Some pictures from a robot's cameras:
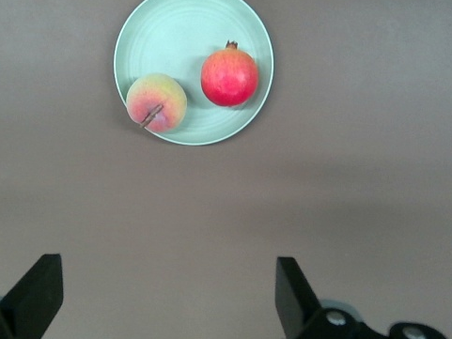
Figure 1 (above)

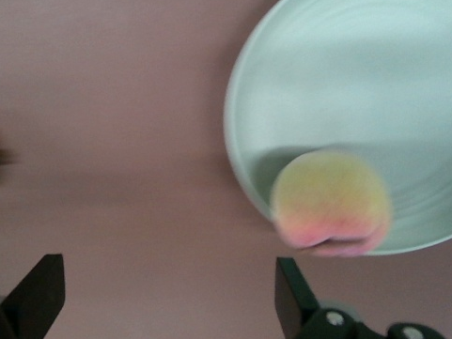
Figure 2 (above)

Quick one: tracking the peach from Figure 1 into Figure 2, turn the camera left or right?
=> Right
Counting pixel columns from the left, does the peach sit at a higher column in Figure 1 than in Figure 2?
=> No
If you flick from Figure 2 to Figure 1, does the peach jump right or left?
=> Left
